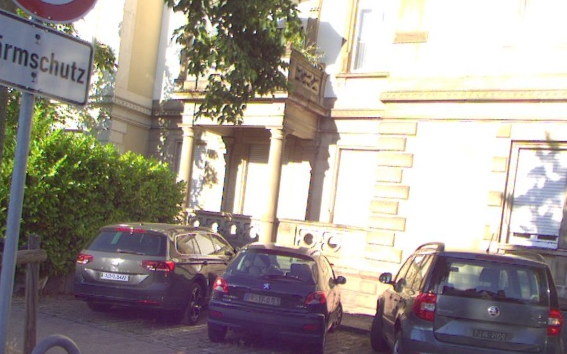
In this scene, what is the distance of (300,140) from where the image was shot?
16192 mm

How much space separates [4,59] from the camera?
2974 mm

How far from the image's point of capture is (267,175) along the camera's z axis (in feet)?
47.6

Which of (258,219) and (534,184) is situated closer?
(534,184)

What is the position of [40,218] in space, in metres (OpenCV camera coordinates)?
(-4.05, 0.66, 10.59)

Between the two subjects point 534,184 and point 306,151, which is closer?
point 534,184

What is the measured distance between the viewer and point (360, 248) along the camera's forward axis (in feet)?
43.9

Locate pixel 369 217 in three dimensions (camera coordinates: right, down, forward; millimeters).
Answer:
(2047, 939, 15107)

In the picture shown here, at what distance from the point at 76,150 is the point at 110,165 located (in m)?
0.90

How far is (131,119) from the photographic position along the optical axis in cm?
1841

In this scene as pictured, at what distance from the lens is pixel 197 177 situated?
17973 mm

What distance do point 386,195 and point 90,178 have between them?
5.84m

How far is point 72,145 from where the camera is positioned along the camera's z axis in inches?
440

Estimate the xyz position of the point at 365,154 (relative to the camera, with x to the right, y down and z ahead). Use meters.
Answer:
(1.96, -0.51, 15.36)

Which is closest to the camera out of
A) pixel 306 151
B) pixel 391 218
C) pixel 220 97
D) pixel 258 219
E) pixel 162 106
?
pixel 220 97

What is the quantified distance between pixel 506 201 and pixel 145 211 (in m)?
6.86

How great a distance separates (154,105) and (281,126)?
234 inches

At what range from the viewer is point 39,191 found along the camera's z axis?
10.4m

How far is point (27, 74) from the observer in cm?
305

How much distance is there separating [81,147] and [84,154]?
0.15 m

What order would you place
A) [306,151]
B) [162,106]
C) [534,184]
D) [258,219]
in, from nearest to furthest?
1. [534,184]
2. [258,219]
3. [306,151]
4. [162,106]

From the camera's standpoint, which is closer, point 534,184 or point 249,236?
point 534,184

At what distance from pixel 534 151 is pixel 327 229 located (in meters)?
4.47
